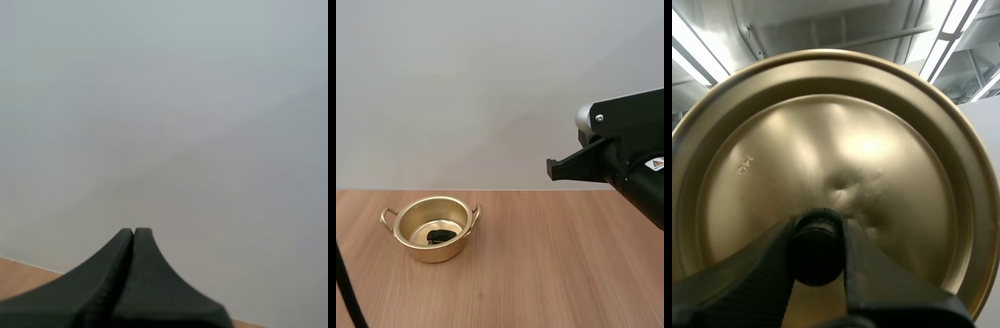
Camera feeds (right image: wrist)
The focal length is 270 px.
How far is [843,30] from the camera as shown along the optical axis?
6.500ft

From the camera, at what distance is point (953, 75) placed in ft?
12.532

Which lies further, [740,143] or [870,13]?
[870,13]

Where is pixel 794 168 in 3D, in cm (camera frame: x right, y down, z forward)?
(-2.4, 0.3, 15.4)

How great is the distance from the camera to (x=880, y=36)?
211.8 cm

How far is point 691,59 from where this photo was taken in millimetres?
1682

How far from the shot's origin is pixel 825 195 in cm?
15.2

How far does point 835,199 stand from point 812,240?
0.043 metres

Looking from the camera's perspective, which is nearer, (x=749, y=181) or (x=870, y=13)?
(x=749, y=181)

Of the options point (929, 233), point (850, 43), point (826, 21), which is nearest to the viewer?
point (929, 233)

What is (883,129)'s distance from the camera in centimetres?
15.5

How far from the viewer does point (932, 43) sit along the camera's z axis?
2349 mm

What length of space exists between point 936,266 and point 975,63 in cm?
441.8

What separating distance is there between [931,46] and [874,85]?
2.637 m

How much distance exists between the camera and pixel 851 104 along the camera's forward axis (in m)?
0.158

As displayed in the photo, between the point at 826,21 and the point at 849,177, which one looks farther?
the point at 826,21

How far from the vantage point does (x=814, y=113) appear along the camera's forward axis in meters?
0.157

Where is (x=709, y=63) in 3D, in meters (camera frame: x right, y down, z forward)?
(-0.845, -0.670, 1.799)

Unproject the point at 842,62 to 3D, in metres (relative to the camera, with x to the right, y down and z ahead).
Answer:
(0.004, -0.059, 0.154)

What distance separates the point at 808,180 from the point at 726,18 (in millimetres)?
1915

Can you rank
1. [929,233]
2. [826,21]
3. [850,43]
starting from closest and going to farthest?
1. [929,233]
2. [826,21]
3. [850,43]

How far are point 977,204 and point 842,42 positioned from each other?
2.214m
